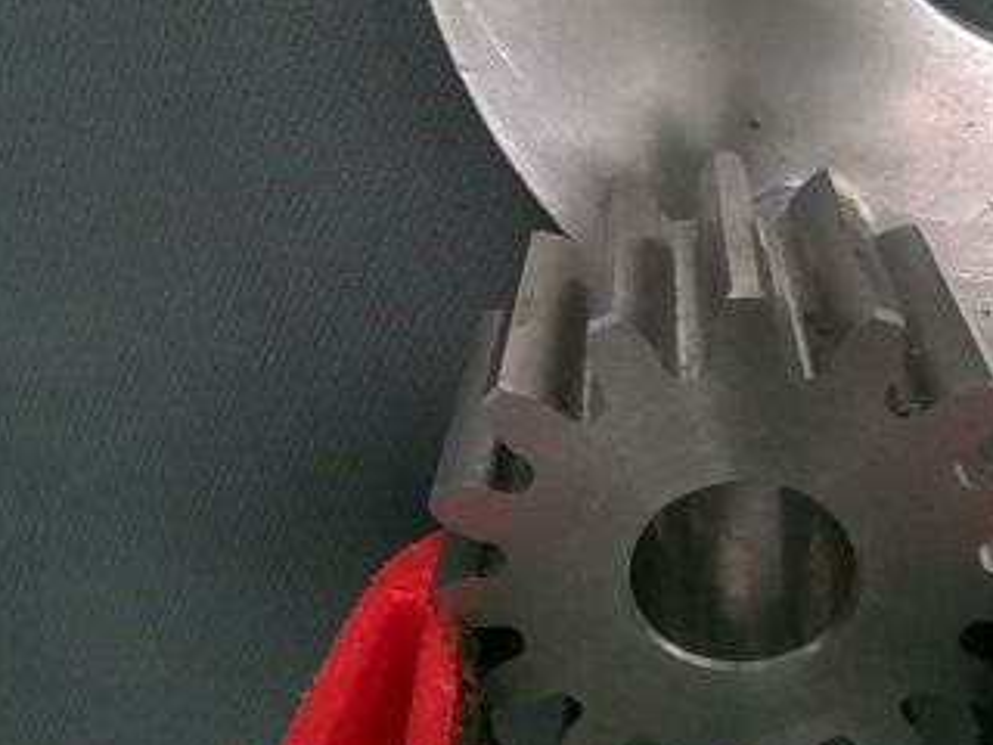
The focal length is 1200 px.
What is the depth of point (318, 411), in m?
0.15
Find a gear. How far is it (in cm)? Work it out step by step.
Position in the image: (678, 492)
Edge pixels: (491, 625), (983, 354)
Span in pixels = sqrt((983 - 491)**2 + (625 - 354)**2) = 562 px
True span ~ 3.7 cm
Depth = focal length * true span / span in pixels = 1200 * 3.7 / 562 = 7.9 cm
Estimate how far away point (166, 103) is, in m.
0.14
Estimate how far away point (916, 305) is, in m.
0.08
